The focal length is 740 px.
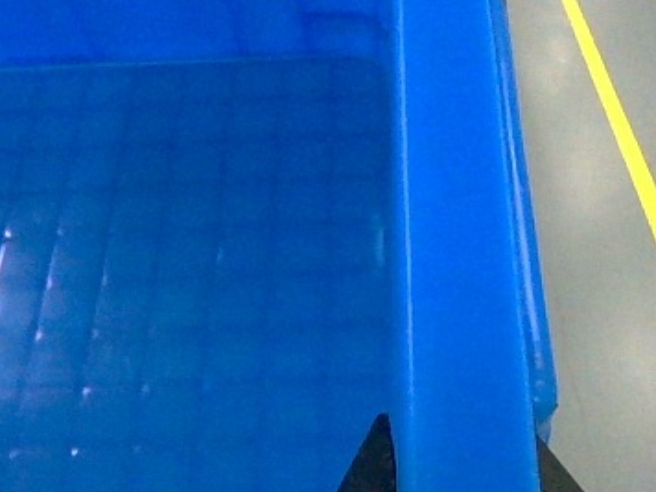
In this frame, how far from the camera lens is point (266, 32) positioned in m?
0.292

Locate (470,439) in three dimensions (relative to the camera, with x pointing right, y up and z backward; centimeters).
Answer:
(1.5, -2.1, -7.9)

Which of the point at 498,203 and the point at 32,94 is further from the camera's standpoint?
the point at 32,94

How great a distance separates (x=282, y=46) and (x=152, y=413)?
0.149 metres

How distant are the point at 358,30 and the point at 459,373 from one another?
222 mm

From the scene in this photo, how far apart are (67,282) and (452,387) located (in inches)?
9.18

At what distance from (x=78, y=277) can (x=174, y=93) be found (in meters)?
0.083

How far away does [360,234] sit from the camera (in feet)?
0.923

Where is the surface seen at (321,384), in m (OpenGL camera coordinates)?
(-0.002, -0.048, -0.255)

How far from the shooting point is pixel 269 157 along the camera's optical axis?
29.3cm

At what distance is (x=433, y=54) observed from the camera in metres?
0.110

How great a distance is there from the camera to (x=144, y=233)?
293 millimetres

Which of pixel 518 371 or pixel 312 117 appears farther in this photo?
pixel 312 117

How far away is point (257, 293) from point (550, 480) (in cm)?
20.1

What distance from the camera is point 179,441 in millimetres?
249

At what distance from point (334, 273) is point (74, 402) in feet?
0.332

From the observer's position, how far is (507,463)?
7.7cm

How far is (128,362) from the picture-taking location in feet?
0.878

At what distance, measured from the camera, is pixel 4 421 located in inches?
10.28

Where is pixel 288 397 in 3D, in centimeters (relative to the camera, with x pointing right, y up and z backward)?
(-1.3, -5.2, -25.4)

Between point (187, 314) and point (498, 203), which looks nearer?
point (498, 203)
